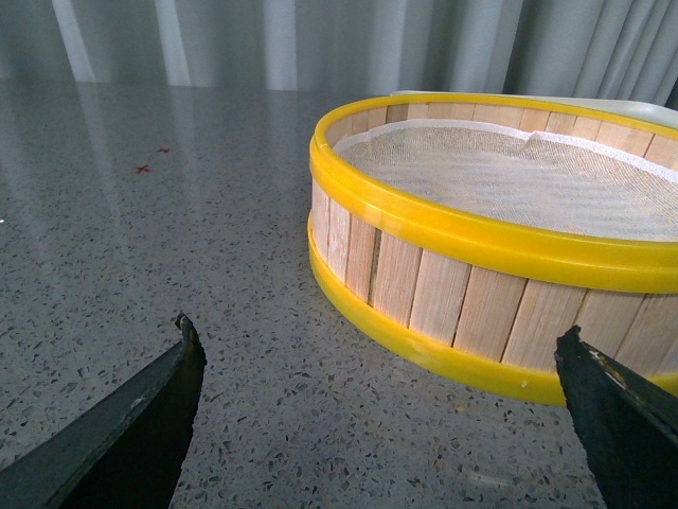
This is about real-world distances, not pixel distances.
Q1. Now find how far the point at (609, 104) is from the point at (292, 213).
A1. About 580 millimeters apart.

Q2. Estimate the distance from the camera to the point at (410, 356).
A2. About 169 millimeters.

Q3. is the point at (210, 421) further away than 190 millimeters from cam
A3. No

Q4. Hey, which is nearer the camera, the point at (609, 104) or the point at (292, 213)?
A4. The point at (292, 213) is in front.

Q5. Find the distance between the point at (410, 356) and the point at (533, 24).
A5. About 641 millimeters, straight-line.

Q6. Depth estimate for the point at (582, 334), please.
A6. I'd estimate 140 millimeters.

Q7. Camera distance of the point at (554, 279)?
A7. Estimated at 130 millimeters.

